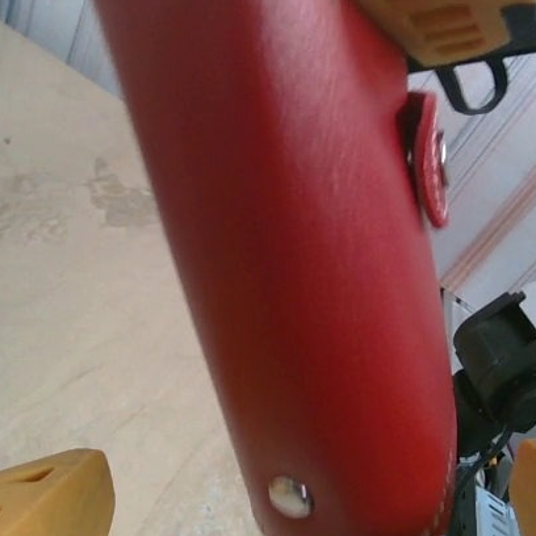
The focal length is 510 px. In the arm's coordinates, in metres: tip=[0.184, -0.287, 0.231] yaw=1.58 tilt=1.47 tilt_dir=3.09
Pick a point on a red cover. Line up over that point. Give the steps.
Red cover: at (264, 91)
Going straight down, the gripper lands at: (306, 464)
Error right in the image: about -0.036 m
Error up in the image: about -0.003 m
Image right, in the arm's axes = (cos(yaw), sin(yaw)) = (cos(1.58), sin(1.58)) = (-0.009, 1.000)
Image up, in the arm's axes = (-sin(yaw), cos(yaw)) = (-1.000, -0.009)
Move = error right * image right + error up * image up = -0.036 * (-0.009, 1.000) + (-0.003) * (-1.000, -0.009) = (0.003, -0.036) m
Goal = tip + move = (0.184, -0.287) + (0.003, -0.036) = (0.187, -0.323) m
Length of the move = sqrt(0.003^2 + (-0.036)^2) = 0.036 m
Already lined up (within 0.02 m)? 0.036 >= 0.02, so no
